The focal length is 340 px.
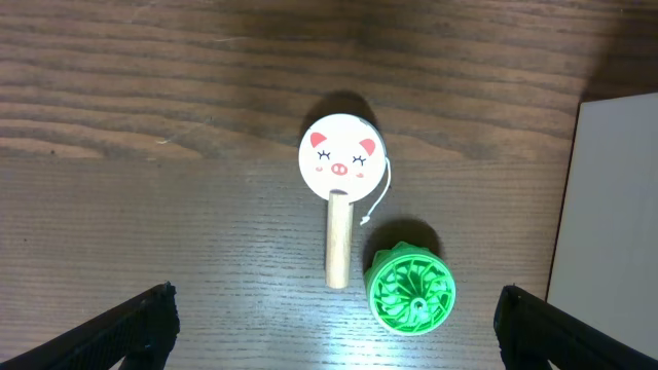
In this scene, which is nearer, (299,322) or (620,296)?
(620,296)

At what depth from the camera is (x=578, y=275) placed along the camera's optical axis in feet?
0.645

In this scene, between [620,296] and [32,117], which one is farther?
[32,117]

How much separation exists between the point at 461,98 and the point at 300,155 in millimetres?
103

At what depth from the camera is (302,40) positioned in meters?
0.196

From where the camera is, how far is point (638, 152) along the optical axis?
6.63 inches

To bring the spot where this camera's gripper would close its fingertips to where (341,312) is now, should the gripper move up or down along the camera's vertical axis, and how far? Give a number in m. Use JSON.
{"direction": "down", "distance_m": 0.050}

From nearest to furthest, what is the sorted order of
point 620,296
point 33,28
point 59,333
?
point 620,296, point 33,28, point 59,333

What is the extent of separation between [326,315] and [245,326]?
5.4 centimetres

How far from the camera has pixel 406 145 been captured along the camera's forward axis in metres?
0.205

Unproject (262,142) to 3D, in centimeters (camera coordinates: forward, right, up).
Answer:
(20.3, -4.2, 2.6)

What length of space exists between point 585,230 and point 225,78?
231 millimetres

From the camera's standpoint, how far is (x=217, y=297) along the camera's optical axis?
217mm

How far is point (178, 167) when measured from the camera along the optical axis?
204mm

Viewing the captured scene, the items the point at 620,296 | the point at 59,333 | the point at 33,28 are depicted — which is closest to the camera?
the point at 620,296

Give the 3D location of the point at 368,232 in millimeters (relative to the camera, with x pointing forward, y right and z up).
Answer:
(212, 24, -30)

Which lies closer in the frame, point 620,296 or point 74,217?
point 620,296

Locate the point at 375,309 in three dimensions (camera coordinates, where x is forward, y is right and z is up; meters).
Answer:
(0.192, 0.026, -0.072)

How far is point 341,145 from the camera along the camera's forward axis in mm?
186

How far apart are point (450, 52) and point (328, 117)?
0.278 feet

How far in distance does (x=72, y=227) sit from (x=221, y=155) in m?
0.106

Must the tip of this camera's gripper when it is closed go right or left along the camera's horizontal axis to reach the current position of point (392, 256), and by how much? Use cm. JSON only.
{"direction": "right", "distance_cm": 3.6}

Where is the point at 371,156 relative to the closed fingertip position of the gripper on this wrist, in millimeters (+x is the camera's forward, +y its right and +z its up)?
(87, 23, 50)

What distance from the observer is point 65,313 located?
21.6cm

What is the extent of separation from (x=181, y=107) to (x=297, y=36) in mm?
81

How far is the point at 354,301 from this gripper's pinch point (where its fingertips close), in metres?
0.131

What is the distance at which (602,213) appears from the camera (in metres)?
0.184
